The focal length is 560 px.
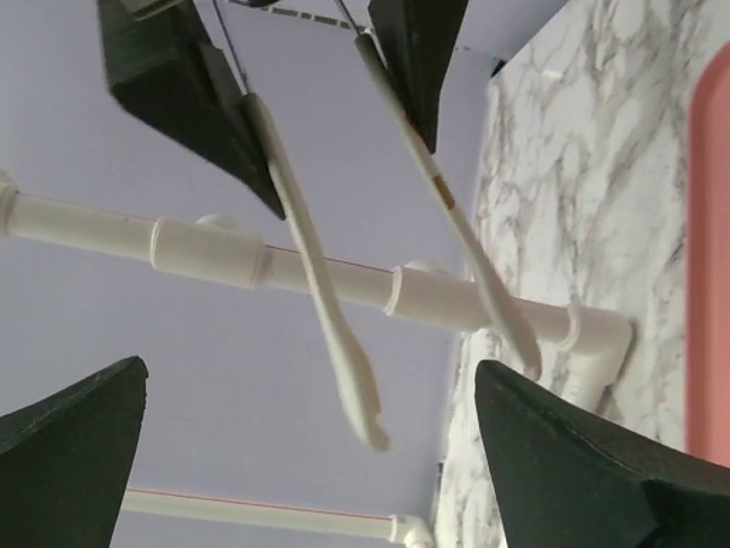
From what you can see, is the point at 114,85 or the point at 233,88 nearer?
the point at 114,85

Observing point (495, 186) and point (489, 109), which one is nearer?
point (495, 186)

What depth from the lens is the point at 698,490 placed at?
6.4 cm

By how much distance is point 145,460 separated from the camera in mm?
636

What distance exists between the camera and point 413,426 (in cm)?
70.7

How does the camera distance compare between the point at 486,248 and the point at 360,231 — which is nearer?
the point at 486,248

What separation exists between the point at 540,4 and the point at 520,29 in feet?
0.17

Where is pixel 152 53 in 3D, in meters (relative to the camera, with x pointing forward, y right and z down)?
(0.140, -0.054, -0.056)

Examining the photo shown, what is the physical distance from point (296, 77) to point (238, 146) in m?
0.61

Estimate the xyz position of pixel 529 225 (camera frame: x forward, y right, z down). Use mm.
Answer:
(579, 167, -49)

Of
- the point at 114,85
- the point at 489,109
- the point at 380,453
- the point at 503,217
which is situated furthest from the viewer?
the point at 489,109

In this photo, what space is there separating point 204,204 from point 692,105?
518mm

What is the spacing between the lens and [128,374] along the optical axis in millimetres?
130

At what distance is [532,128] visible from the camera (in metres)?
0.61

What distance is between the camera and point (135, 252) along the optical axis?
1.084 feet

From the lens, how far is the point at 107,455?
0.382ft

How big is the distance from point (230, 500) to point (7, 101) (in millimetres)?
551

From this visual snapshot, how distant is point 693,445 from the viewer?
1.025ft

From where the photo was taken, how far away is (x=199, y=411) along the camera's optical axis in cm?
65.6

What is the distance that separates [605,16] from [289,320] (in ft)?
1.50

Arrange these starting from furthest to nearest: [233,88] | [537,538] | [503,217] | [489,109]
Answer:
[489,109] → [503,217] → [233,88] → [537,538]

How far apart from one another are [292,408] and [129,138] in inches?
15.36

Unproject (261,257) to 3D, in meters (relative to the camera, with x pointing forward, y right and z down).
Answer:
(0.338, -0.063, -0.010)
